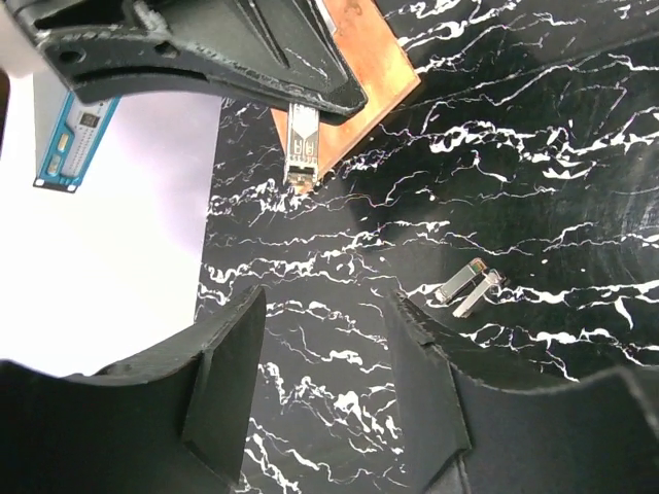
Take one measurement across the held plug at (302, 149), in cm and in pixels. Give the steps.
True size ≈ 1.3 cm
Edges: (286, 148), (317, 150)
Size in pixels = sqrt((317 - 286)^2 + (150 - 148)^2) = 31 px
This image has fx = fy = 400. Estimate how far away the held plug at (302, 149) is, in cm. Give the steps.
Depth = focal length * true size / size in pixels = 400 * 1.3 / 31 = 16.8 cm
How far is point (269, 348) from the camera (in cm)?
59.2
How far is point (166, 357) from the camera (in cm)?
8.0
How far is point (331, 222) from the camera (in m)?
0.537
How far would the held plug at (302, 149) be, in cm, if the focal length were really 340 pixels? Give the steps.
Depth = focal length * true size / size in pixels = 340 * 1.3 / 31 = 14.3 cm
